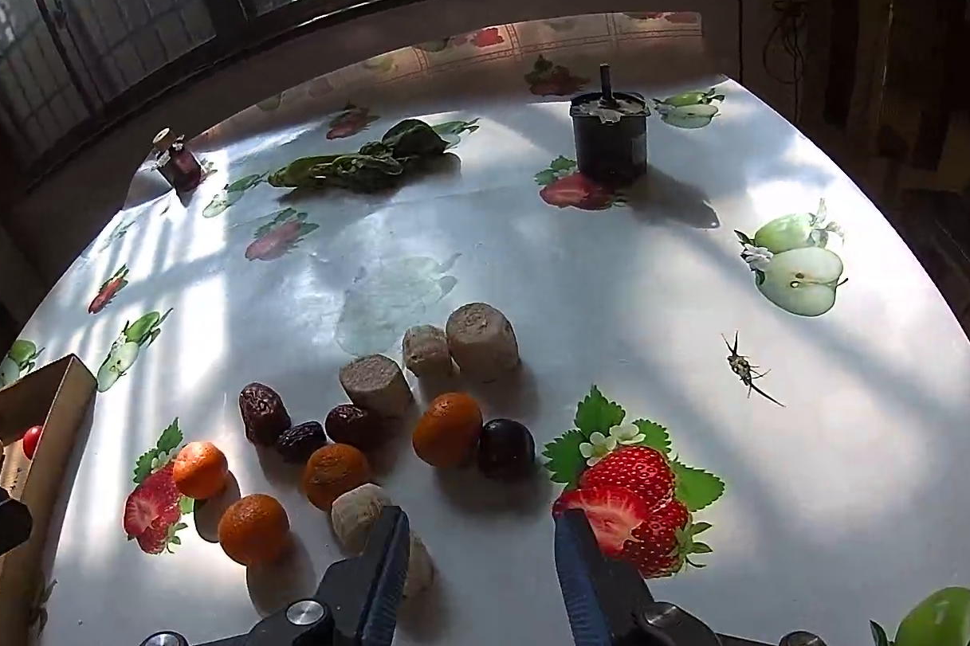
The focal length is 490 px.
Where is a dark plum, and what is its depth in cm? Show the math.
Location: (507, 448)
Edge pixels: (504, 481), (510, 419)
Span in pixels = √((510 - 504)² + (481 - 419)²) = 62 px
Real span ≈ 2.7 cm
Distance = focal length · real span / span in pixels = 490 · 2.7 / 62 = 21.3 cm
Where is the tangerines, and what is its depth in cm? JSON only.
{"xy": [446, 428], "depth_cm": 20.5}
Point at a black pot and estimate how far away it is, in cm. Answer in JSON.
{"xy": [608, 137], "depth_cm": 31.6}
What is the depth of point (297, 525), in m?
0.221
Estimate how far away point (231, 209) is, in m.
0.477
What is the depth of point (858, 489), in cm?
16.7
